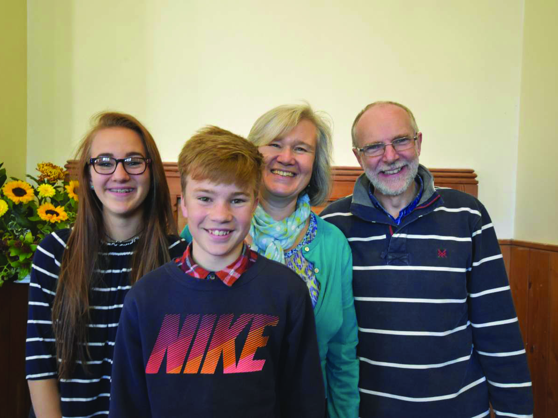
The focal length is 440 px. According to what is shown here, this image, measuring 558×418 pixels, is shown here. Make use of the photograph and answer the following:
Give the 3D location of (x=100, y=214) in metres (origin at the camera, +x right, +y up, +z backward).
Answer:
(-0.53, -0.02, -1.29)

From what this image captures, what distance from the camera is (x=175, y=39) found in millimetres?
2833

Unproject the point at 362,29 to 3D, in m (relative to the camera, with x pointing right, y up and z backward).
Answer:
(0.55, 1.18, -2.90)

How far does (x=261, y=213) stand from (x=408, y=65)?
81.3 inches

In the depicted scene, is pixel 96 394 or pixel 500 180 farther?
pixel 500 180

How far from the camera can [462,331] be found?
141 cm

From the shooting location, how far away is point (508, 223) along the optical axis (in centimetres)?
294

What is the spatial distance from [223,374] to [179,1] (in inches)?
102

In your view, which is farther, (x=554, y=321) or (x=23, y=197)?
(x=554, y=321)

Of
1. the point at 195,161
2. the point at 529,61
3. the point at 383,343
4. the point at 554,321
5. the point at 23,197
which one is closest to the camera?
the point at 195,161

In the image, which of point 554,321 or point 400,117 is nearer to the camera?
point 400,117

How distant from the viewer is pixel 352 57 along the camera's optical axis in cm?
290

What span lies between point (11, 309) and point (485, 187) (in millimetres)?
2931

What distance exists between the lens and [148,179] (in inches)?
49.5

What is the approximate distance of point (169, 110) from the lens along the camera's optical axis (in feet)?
9.34

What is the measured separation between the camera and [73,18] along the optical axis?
2778 mm

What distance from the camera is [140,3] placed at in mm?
2806

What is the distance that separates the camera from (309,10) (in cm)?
288

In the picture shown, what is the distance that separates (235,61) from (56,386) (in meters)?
2.24

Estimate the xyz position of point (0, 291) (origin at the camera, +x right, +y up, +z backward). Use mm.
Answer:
(-1429, -425, -2218)

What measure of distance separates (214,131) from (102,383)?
745mm

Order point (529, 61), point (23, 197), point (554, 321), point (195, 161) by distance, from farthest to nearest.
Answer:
point (529, 61), point (554, 321), point (23, 197), point (195, 161)

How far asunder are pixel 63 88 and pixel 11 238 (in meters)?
1.22
